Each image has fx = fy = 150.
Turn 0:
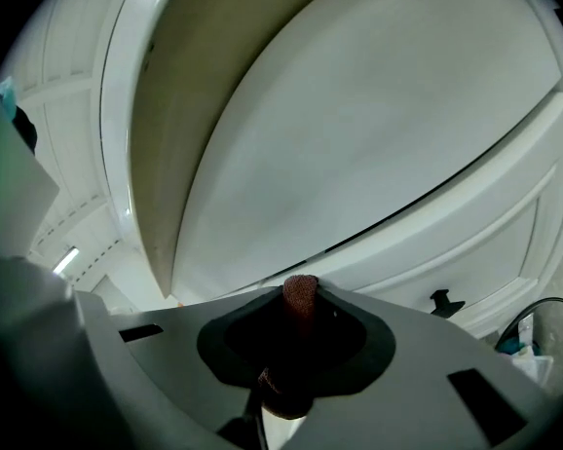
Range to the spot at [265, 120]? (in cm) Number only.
5.2
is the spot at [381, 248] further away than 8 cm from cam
No
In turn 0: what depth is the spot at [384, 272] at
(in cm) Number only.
6.6
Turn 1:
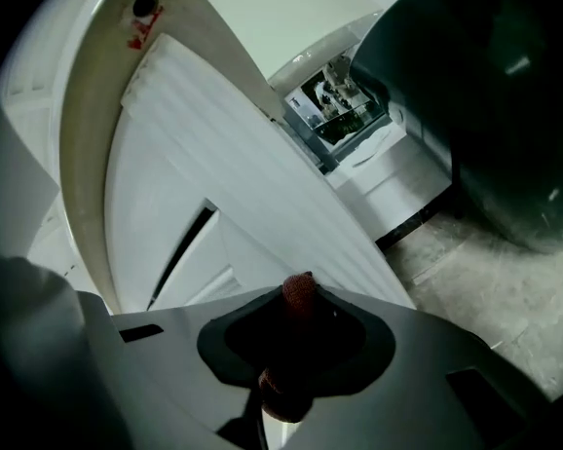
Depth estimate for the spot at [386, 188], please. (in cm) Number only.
46.3
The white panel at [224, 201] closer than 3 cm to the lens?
No
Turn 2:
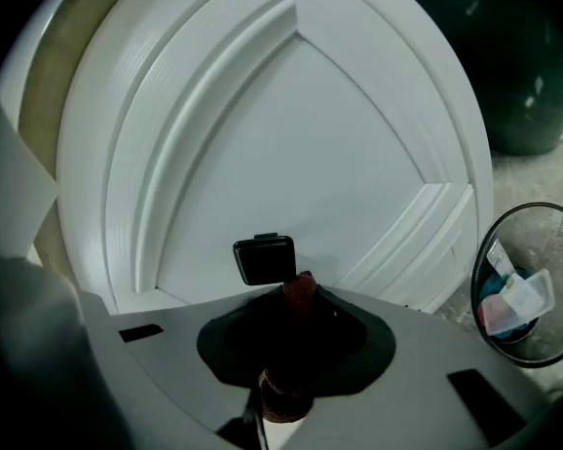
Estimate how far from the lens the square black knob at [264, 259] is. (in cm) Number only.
7.4
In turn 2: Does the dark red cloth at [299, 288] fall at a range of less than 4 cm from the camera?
No
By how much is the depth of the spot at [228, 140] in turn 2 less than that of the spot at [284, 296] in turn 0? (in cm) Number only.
3.7
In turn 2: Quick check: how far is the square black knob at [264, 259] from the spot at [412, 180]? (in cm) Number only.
10.3
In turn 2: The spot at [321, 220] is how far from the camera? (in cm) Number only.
8.4
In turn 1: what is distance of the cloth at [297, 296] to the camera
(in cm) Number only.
9.8
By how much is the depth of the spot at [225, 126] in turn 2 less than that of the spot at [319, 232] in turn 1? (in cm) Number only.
2.4
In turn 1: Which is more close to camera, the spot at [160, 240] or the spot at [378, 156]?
spot at [160, 240]
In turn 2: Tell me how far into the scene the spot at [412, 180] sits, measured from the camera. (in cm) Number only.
7.2
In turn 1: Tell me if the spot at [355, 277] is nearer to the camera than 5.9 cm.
No
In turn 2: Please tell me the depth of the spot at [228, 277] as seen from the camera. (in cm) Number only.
10.0
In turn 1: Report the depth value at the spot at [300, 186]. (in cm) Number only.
6.9
